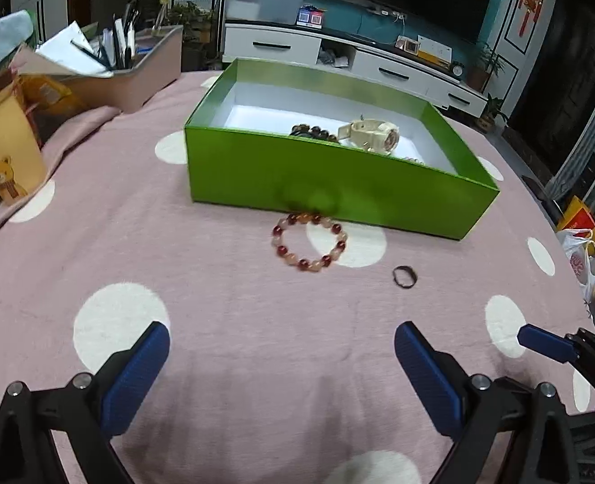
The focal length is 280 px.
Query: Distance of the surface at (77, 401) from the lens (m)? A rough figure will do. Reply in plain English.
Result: The estimated depth of the surface at (77, 401) from the camera is 0.05 metres.
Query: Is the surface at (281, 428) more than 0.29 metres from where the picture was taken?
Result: Nope.
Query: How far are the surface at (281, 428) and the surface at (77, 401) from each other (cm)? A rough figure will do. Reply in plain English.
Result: Between the surface at (281, 428) and the surface at (77, 401), the distance is 12 centimetres.
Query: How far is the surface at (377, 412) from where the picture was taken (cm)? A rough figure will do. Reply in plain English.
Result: The surface at (377, 412) sits 15 centimetres from the camera.
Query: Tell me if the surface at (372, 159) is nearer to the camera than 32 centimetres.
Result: Yep.
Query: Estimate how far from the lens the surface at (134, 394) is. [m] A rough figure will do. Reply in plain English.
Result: Along the camera's viewing axis, the surface at (134, 394) is 0.07 metres out.
